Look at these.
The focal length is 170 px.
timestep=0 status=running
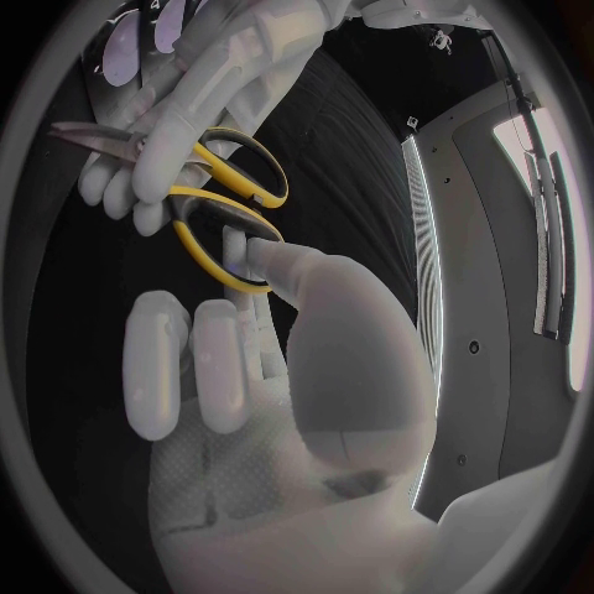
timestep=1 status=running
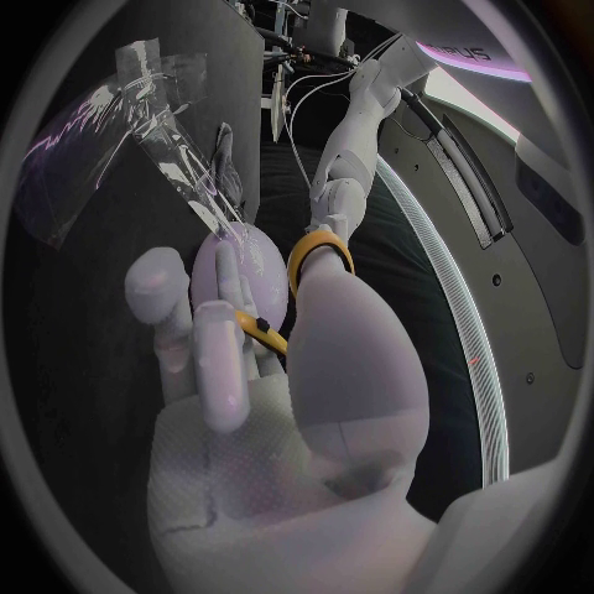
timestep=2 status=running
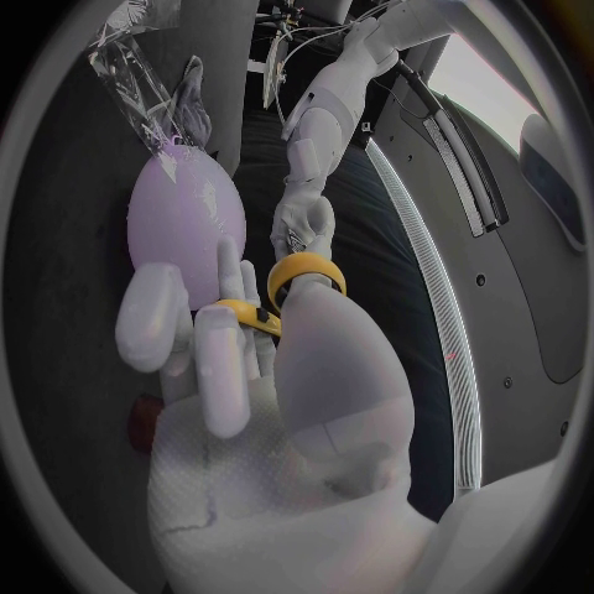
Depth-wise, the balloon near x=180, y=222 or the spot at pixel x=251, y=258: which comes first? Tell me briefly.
the balloon near x=180, y=222

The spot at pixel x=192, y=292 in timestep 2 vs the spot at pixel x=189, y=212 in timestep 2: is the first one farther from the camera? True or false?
True

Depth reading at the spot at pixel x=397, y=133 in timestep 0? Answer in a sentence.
I'd say 166.4 centimeters.

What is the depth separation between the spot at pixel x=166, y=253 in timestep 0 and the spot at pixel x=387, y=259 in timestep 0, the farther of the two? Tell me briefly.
Roughly 61.5 centimeters farther from the camera.

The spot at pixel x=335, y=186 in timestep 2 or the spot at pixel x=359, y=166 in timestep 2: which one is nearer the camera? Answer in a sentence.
The closer one is the spot at pixel x=335, y=186 in timestep 2.

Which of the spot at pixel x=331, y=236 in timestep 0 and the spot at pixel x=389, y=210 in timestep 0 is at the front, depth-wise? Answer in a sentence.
The spot at pixel x=331, y=236 in timestep 0 is closest.

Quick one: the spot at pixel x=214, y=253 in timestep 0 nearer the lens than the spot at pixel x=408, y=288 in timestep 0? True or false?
True

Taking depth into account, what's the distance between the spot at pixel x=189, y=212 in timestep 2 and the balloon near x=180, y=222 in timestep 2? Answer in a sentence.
That's roughly 1.2 centimeters.

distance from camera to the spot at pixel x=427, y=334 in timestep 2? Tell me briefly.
Around 103.7 centimeters.

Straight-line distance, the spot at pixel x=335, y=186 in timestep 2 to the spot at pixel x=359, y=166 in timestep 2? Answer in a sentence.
I get 78.7 centimeters.

